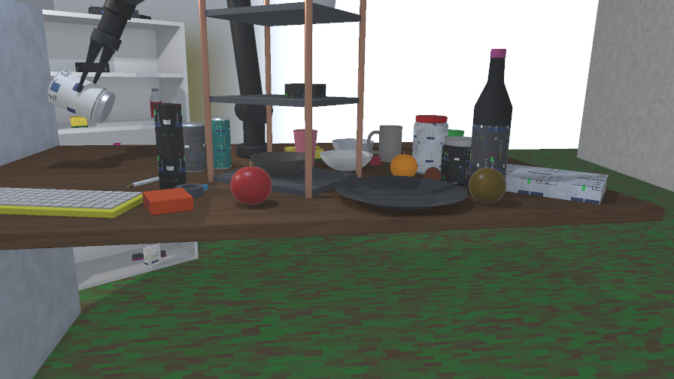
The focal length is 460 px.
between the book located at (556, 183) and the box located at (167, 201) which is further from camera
the book
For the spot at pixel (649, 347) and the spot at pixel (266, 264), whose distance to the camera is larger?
the spot at pixel (266, 264)
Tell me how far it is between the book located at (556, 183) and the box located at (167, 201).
77.5 cm
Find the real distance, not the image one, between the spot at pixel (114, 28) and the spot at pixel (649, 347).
190.7 cm
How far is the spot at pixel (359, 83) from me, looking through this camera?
107.5 cm
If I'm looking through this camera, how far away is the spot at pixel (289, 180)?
104.9 cm
